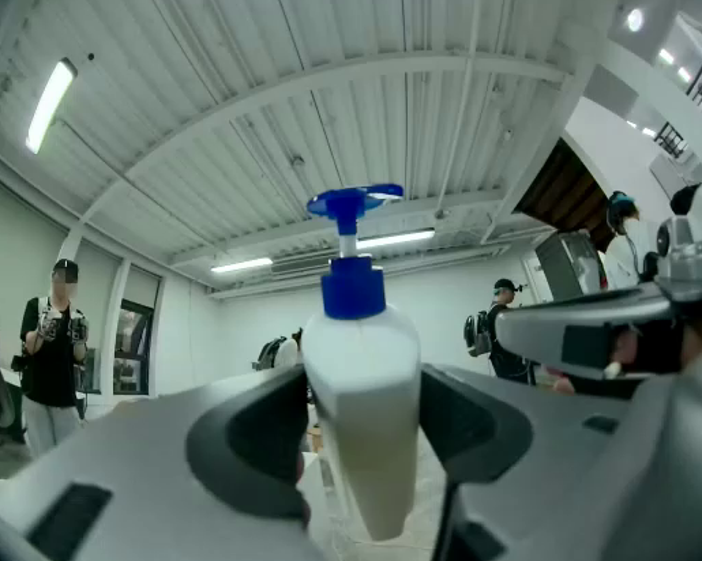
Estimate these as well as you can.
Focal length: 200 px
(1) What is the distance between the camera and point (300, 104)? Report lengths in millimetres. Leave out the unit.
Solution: 1255
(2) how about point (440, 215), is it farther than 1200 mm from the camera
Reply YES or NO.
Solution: YES
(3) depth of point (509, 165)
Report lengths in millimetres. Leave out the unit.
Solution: 1864
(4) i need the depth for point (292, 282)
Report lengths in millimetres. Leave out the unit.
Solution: 3715
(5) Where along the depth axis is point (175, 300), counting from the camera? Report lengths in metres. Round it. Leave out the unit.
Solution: 3.23
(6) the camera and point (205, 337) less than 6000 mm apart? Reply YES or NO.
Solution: YES
